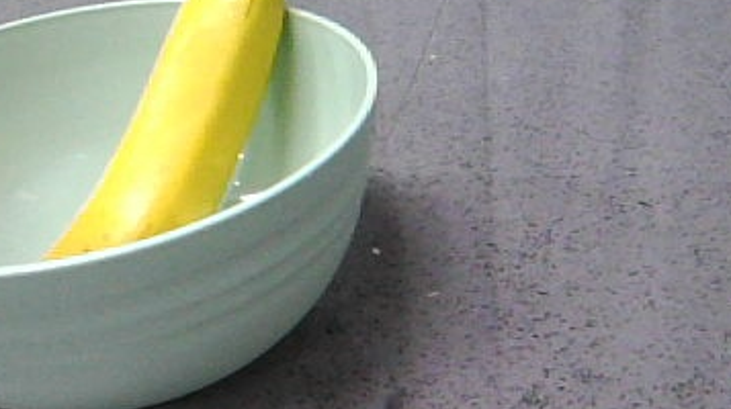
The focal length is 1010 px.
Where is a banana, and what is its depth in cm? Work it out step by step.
Pixel: (173, 162)
Edge pixels: (142, 94), (243, 148)
Size in pixels = sqrt((243 - 142)**2 + (148 - 94)**2) = 115 px
Physical size ~ 4.3 cm
Distance = focal length * physical size / size in pixels = 1010 * 4.3 / 115 = 37.8 cm
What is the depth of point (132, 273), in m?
0.27
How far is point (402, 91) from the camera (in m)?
0.55
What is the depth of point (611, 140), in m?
0.48
